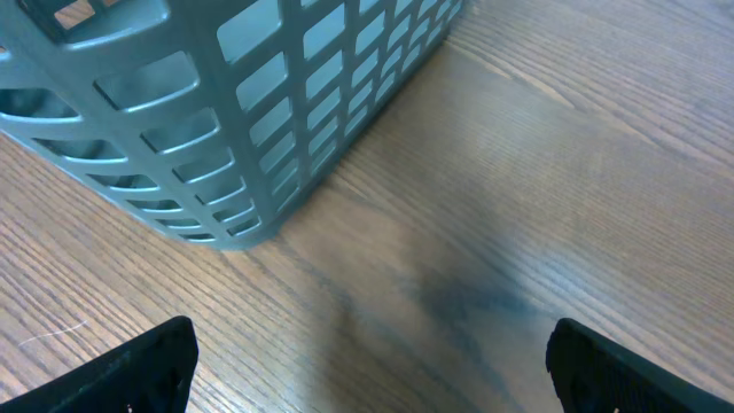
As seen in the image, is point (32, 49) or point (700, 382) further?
point (700, 382)

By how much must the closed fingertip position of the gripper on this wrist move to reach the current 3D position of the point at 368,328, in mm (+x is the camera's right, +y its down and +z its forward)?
(0, 40, 132)

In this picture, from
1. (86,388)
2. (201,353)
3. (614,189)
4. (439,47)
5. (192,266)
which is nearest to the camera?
(86,388)

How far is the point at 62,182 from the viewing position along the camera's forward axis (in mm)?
263

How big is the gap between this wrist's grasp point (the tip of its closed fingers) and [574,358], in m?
0.049

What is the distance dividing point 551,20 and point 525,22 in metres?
0.029

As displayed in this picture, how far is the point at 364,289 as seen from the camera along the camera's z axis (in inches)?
9.38

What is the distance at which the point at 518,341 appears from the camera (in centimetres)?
22.7

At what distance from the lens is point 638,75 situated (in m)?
0.346

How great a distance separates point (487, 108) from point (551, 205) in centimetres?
9.9

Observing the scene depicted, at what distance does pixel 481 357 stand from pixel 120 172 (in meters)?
0.207

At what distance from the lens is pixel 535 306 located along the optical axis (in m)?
0.238

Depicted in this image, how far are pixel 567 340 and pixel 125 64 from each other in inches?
4.89

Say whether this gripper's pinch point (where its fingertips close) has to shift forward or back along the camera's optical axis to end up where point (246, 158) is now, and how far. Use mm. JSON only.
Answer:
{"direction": "forward", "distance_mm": 51}

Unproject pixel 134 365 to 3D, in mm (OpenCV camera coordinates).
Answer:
(-49, 33, 76)

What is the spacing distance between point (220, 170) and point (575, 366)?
5.17 inches

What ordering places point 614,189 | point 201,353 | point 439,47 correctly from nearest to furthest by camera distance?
point 201,353 < point 614,189 < point 439,47

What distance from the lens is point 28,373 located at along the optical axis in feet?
0.685

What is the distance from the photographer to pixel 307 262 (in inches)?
9.64

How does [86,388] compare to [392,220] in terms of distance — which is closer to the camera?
[86,388]

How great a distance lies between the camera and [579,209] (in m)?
0.273

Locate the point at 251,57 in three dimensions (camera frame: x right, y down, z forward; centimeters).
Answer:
(-3.7, -4.6, 11.4)

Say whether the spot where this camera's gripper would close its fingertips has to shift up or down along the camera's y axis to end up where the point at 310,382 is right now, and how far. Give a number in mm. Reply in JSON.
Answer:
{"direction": "down", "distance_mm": 66}

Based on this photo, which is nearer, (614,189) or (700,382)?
(700,382)

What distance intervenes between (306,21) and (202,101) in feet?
0.156

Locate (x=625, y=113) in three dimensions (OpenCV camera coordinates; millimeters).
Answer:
(223, -82, 322)

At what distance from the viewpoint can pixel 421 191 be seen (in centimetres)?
27.4
